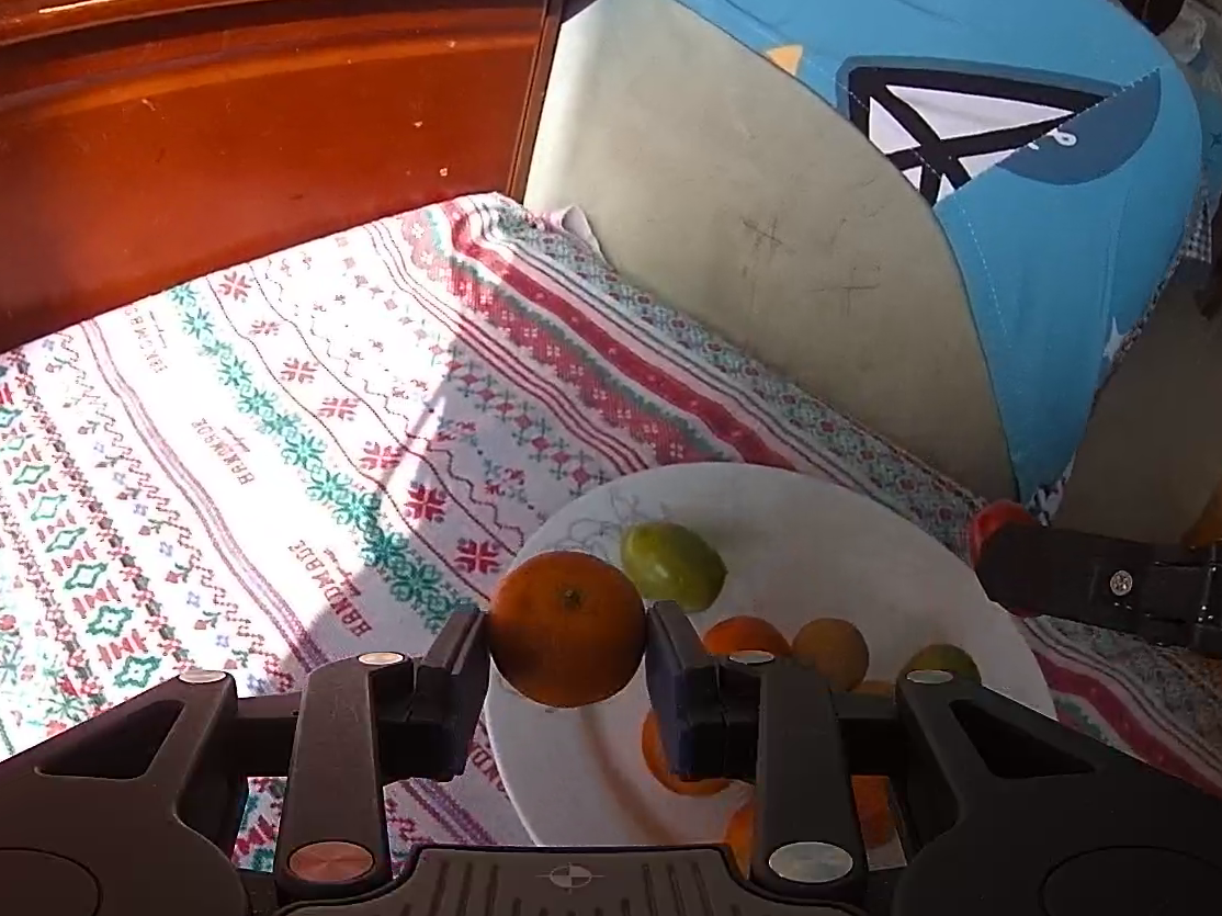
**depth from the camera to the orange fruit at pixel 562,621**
13.6 cm

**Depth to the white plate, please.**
29.8 cm

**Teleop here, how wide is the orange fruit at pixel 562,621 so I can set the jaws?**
2.7 cm

